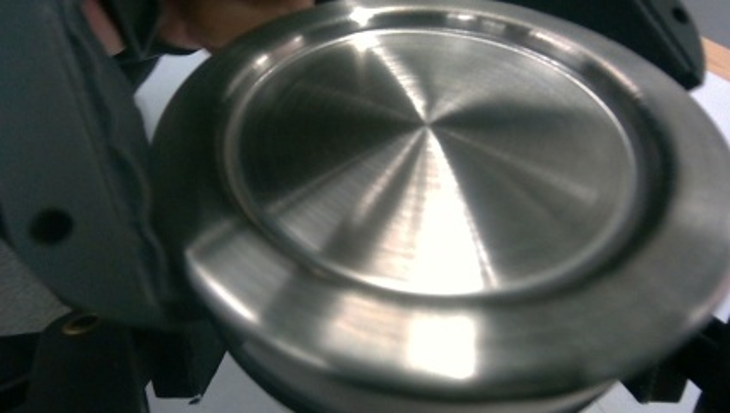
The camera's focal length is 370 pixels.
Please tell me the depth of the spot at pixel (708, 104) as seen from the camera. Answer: 318 millimetres
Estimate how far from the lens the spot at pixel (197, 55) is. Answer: 379 millimetres
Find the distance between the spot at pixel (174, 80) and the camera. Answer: 353 millimetres
